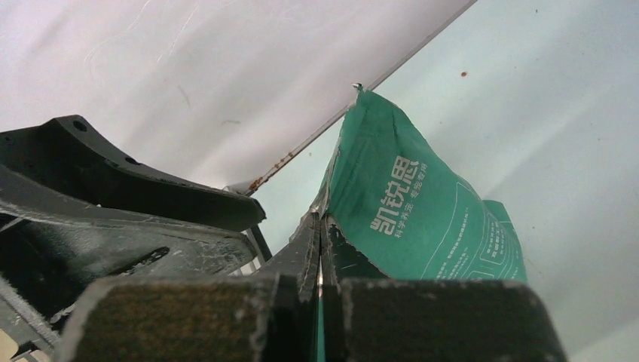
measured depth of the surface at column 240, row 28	0.47 metres
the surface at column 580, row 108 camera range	0.44 metres
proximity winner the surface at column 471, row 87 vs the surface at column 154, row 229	the surface at column 154, row 229
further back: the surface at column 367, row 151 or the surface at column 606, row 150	the surface at column 606, row 150
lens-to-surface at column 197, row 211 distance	0.18 metres
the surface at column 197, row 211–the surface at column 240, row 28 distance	0.37 metres
